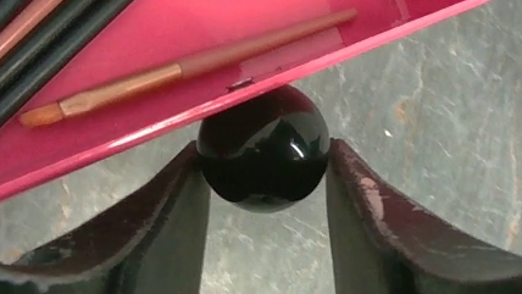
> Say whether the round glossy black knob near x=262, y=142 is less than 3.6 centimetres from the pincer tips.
Yep.
